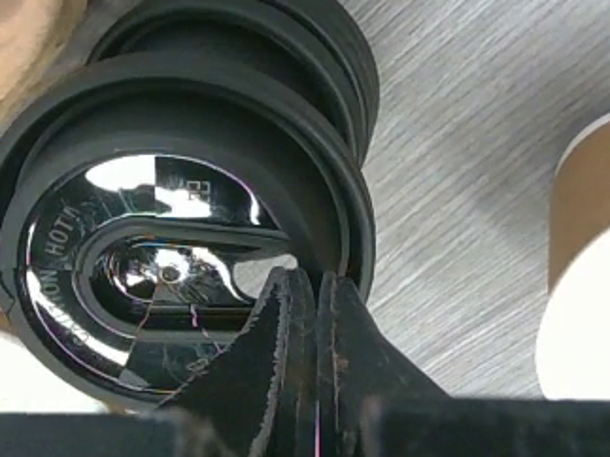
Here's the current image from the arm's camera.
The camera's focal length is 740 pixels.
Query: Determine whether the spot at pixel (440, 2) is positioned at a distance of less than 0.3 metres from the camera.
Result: Yes
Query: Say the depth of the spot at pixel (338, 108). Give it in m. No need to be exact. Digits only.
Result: 0.20
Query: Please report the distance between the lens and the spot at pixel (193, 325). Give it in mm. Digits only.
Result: 159
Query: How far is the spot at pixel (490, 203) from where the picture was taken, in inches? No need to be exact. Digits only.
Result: 10
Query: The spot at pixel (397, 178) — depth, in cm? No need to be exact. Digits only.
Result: 27
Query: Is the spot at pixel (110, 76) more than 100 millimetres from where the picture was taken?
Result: Yes
